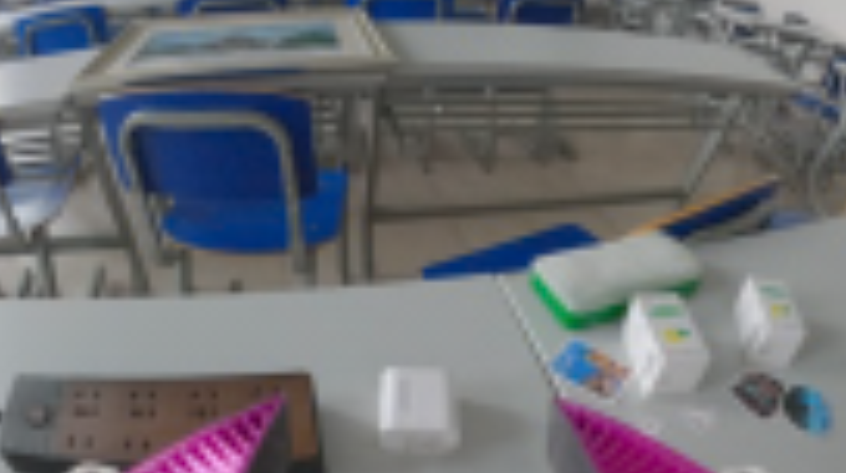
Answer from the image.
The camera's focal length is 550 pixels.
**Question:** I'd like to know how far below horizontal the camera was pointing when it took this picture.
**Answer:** 35°

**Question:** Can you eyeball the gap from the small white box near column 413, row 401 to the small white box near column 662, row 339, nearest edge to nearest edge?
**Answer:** 145 millimeters

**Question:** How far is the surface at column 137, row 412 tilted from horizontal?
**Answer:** 1°

